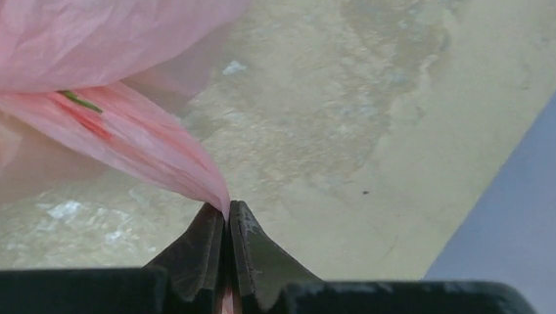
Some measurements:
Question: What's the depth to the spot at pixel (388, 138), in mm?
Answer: 289 mm.

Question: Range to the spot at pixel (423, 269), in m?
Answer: 0.336 m.

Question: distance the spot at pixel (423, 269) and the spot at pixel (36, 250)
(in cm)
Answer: 26.8 cm.

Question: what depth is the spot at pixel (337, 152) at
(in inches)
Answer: 10.8 in.

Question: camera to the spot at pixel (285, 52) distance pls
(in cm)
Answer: 24.3 cm.

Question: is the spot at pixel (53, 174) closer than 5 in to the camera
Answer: No.

